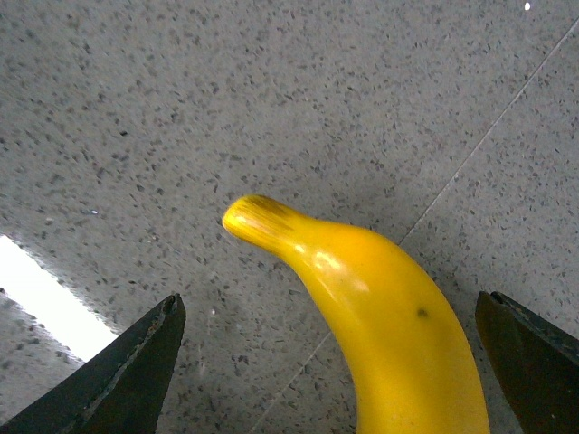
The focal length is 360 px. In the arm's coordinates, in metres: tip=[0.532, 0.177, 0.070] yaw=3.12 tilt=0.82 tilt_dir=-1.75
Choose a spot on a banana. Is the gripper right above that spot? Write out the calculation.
Banana: pixel (396, 329)
Spot straight below the gripper: (294, 308)
Offset right in the image ≈ 0.025 m
Offset up in the image ≈ -0.007 m
Image right, in the arm's axes = (cos(yaw), sin(yaw)) = (cos(3.12), sin(3.12)) = (-1.000, 0.022)
Image up, in the arm's axes = (-sin(yaw), cos(yaw)) = (-0.022, -1.000)
Move = offset right · image right + offset up · image up = 0.025 · (-1.000, 0.022) + (-0.007) · (-0.022, -1.000) = (-0.025, 0.008) m
Goal = tip + move = (0.532, 0.177) + (-0.025, 0.008) = (0.507, 0.185) m
Length of the move = √((-0.025)² + 0.008²) = 0.026 m
Lined up (within 0.02 m)? 0.026 ≥ 0.02, so no
